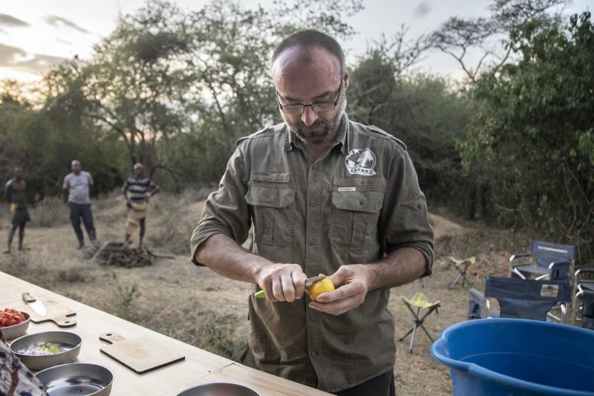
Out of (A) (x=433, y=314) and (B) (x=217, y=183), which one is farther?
(B) (x=217, y=183)

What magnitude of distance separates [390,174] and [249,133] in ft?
41.9

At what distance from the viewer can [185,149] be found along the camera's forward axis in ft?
64.1

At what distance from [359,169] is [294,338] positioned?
69 centimetres

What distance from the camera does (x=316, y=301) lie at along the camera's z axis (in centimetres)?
138

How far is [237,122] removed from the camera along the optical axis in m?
15.7

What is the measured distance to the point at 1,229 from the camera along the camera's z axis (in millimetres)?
13484

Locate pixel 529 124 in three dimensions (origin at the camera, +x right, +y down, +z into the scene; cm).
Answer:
(364, -115, 730)

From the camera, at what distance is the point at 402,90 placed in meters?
13.9

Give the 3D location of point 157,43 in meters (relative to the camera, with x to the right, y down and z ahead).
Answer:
(-4.96, -5.47, 16.52)

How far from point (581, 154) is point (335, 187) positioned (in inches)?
254

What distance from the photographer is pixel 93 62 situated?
60.0ft

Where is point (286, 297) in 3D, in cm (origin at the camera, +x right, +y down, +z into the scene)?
(-3, 29, 135)

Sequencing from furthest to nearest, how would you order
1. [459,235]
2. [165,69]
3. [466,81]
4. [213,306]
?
[165,69]
[466,81]
[459,235]
[213,306]

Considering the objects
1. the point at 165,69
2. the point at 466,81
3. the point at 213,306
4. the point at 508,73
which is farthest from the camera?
the point at 165,69

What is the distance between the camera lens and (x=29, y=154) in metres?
20.3

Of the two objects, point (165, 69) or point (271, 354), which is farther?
point (165, 69)

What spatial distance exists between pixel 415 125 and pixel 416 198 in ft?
42.1

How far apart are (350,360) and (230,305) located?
469 centimetres

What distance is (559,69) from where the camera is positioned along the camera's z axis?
22.1ft

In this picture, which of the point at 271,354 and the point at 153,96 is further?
the point at 153,96

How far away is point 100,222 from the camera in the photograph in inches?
583

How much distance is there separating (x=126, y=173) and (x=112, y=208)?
5.56 metres
